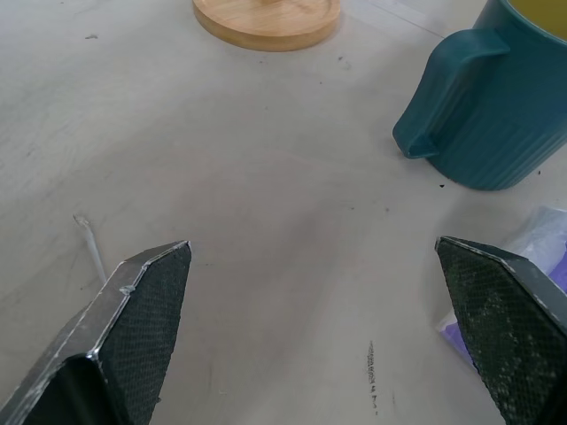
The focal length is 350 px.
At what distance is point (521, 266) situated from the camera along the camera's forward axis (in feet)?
0.239

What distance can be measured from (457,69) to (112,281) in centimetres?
15.5

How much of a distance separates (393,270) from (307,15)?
8.39 inches

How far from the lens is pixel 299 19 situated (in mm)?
267

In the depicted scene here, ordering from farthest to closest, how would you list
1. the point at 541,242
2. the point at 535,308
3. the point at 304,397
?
the point at 541,242 > the point at 304,397 > the point at 535,308

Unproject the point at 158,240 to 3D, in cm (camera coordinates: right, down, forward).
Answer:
(-5.8, 1.3, 16.7)

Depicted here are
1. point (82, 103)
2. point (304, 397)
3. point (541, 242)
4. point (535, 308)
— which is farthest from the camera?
point (82, 103)

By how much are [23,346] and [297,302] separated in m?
0.112

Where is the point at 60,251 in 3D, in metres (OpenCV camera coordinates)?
(-0.101, 0.018, 0.160)

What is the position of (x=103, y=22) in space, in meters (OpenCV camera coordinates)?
(-0.130, -0.141, 0.256)

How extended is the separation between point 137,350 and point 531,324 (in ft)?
0.244

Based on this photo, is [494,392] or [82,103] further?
[82,103]

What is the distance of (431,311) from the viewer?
157 mm

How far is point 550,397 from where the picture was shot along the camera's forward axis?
0.201 feet

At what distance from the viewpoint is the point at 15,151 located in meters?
0.190

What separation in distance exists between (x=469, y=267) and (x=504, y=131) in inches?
4.46

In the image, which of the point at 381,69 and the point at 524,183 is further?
the point at 381,69

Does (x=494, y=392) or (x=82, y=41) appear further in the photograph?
(x=82, y=41)

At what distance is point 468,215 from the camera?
0.190m

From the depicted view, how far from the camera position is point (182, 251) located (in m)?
0.095

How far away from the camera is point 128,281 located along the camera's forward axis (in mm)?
70

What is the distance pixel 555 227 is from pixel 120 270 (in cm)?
20.1

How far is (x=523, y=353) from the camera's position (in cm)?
6.6
